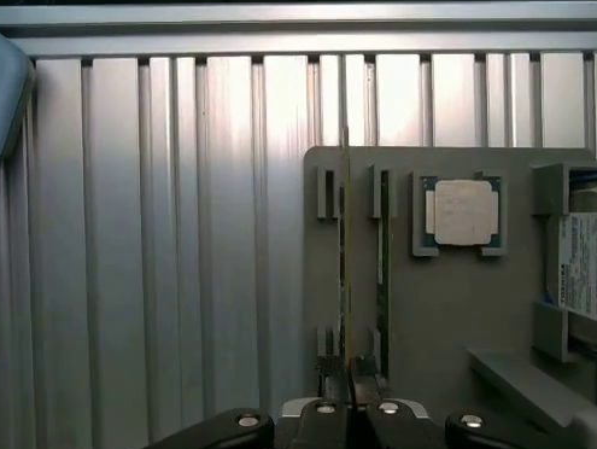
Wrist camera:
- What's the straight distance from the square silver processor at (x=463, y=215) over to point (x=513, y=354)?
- approx 106 millimetres
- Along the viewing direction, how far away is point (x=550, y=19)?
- I'd say 332 millimetres.
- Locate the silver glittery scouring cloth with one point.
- I don't see any silver glittery scouring cloth in this image.
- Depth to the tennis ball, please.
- I can't tell, because I don't see any tennis ball.
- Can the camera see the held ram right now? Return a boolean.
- True
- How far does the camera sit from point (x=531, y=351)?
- 327 millimetres.
